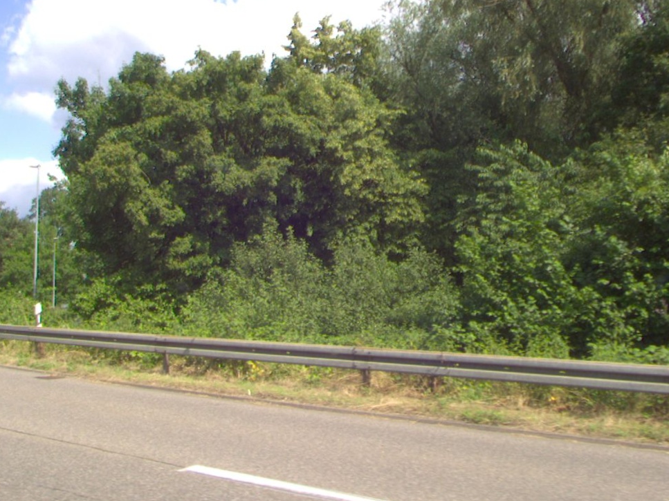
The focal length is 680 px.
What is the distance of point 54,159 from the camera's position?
3113 centimetres

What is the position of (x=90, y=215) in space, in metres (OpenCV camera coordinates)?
(-10.46, -1.42, 28.51)

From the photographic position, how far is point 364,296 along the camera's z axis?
2068 cm

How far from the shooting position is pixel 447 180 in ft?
90.6

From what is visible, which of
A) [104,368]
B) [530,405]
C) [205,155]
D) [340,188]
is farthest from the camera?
[340,188]

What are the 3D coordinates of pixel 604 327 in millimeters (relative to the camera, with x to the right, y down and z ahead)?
(4402, 1223, 11440)

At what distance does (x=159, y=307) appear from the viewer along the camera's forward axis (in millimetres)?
23204

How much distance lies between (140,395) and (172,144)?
15.9 meters

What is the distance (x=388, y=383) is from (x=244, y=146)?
17.8 m

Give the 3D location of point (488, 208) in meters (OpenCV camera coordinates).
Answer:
(5.40, -1.43, 24.61)

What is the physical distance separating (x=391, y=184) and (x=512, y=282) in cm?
1330

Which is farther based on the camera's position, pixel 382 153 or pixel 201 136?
pixel 382 153

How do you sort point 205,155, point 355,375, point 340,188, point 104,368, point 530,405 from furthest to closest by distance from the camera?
point 340,188 → point 205,155 → point 104,368 → point 355,375 → point 530,405

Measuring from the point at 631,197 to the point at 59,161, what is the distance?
2634 centimetres

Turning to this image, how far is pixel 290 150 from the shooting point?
25.1 meters

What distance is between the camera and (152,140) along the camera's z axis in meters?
27.7

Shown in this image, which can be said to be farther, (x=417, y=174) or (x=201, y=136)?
(x=417, y=174)

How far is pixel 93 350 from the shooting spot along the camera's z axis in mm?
14274

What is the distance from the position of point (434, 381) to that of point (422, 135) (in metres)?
19.8

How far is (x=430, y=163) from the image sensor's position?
26.9m

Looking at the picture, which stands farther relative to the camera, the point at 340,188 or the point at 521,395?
the point at 340,188

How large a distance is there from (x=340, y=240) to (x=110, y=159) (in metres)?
8.72

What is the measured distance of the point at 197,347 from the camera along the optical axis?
11.3 m
